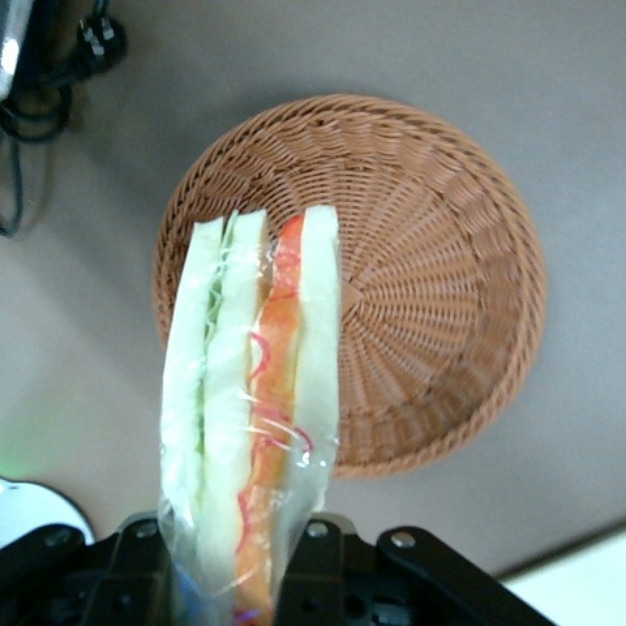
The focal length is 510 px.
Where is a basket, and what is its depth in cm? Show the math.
Pixel: (444, 264)
Endpoints: (204, 152), (515, 394)
Size in pixels = sqrt((515 - 204)**2 + (394 - 152)**2) = 394 px
True size ~ 28.3 cm
Distance = focal length * true size / size in pixels = 510 * 28.3 / 394 = 36.6 cm
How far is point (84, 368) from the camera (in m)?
0.523
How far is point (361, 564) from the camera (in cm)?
10.5
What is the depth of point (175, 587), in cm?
10.2
